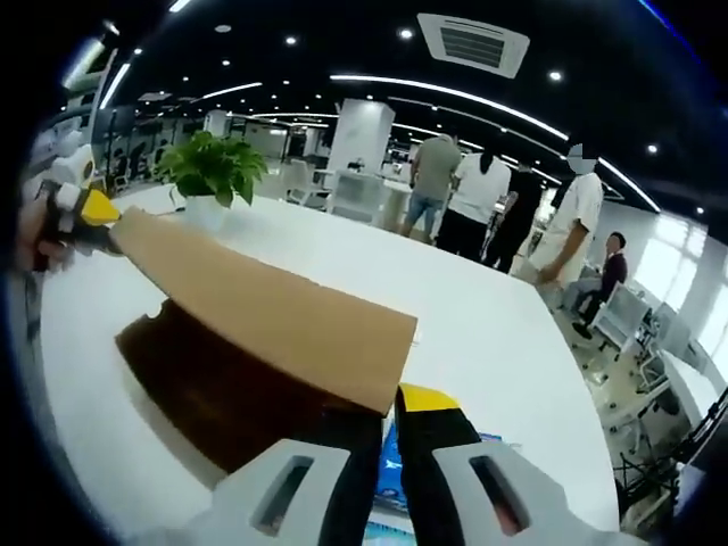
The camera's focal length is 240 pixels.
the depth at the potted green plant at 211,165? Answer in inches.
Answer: Maybe 18.6 inches.
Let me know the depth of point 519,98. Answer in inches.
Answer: It's roughly 92.8 inches from the lens.
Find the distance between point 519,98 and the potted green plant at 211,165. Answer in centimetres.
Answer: About 391.3 centimetres, straight-line.
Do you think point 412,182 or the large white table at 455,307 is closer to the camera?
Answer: The large white table at 455,307 is nearer the lens.
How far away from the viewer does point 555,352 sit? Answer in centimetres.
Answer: Estimated at 48.4 centimetres.
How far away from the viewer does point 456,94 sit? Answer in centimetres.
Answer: It's roughly 299.2 centimetres from the lens.
